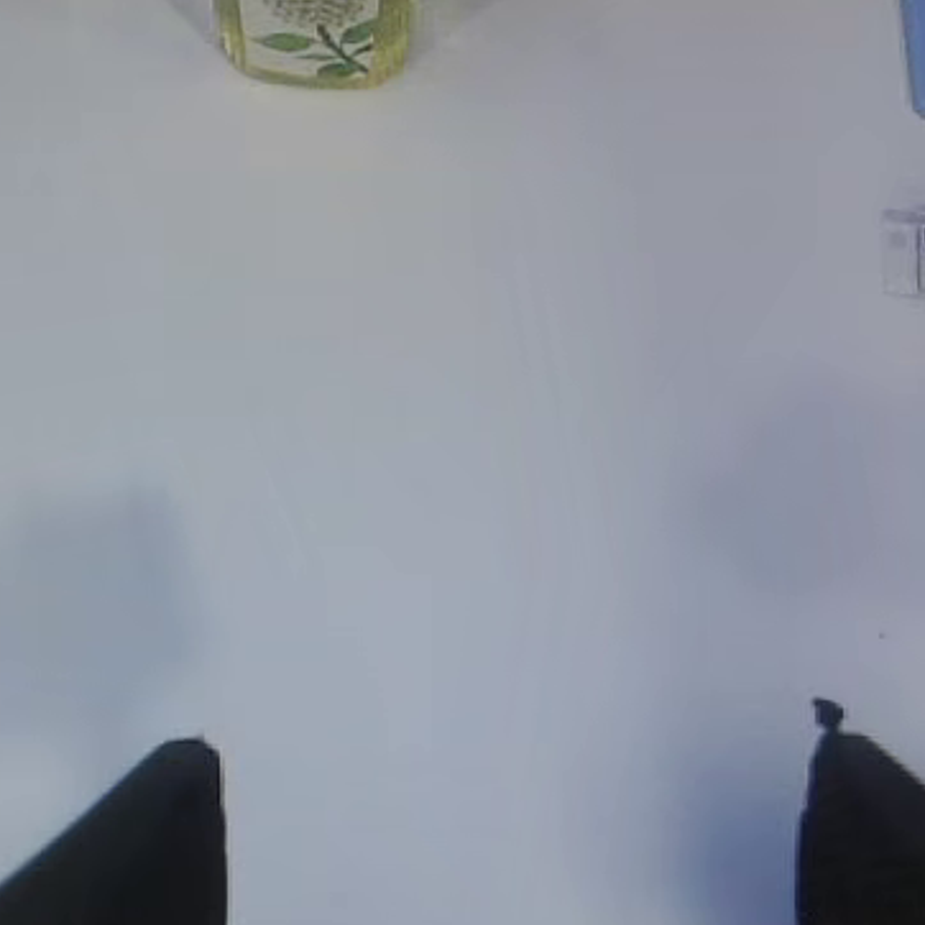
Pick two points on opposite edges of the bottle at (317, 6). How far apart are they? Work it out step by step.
Physical size ≈ 5.7 cm
Endpoints: (215, 6), (410, 6)
Apparent size = 410 − 215 = 195 px
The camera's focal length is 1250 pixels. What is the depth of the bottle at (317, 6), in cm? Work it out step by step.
Distance = focal length × physical size ÷ apparent size = 1250 × 5.7 ÷ 195 = 36.5 cm
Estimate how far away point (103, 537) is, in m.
0.363
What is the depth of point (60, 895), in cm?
8.9
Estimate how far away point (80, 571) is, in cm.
36.0
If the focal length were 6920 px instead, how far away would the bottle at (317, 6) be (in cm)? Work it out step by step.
Distance = focal length × physical size ÷ apparent size = 6920 × 5.7 ÷ 195 = 202.3 cm
